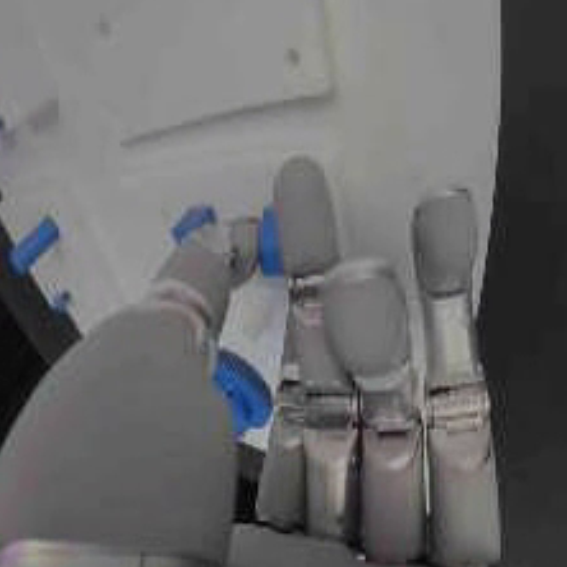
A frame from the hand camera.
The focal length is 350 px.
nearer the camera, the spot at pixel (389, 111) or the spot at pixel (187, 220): spot at pixel (389, 111)
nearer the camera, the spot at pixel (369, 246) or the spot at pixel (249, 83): spot at pixel (249, 83)
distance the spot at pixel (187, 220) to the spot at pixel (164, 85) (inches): 1.8
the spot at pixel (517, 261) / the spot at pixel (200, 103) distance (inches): 5.0
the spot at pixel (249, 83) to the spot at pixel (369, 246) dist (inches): 2.6
